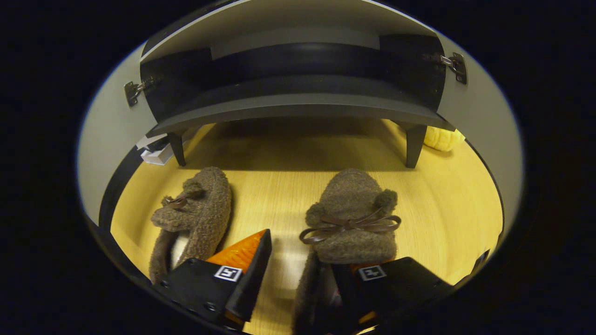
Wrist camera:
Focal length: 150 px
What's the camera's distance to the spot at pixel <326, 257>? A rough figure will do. 3 inches
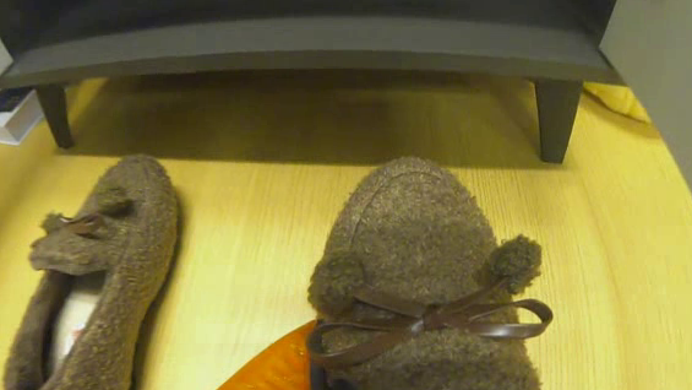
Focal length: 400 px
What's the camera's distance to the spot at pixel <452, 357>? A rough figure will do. 4 inches
